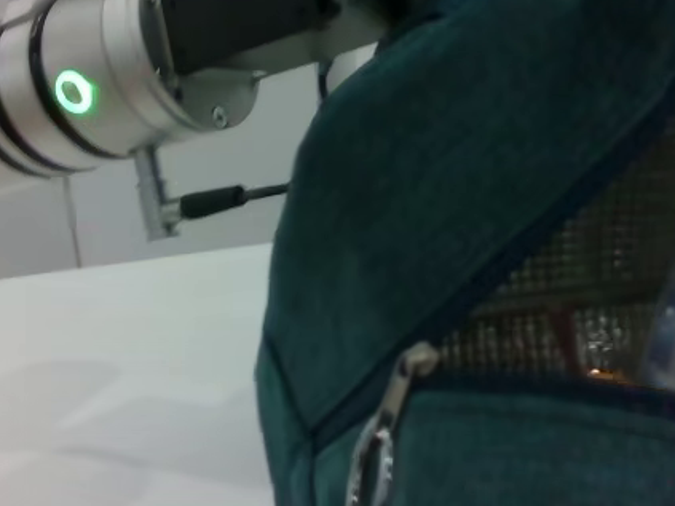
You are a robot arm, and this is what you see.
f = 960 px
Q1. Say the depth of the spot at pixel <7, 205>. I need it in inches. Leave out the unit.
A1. 51.3

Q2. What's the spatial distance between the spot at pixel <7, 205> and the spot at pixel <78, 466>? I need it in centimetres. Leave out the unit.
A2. 92.0

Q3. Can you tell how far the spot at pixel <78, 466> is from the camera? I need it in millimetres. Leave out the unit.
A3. 456

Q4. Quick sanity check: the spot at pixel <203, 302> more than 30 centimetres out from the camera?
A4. yes

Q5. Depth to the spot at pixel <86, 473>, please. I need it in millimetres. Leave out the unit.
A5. 451

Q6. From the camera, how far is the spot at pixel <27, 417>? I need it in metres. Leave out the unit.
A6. 0.504

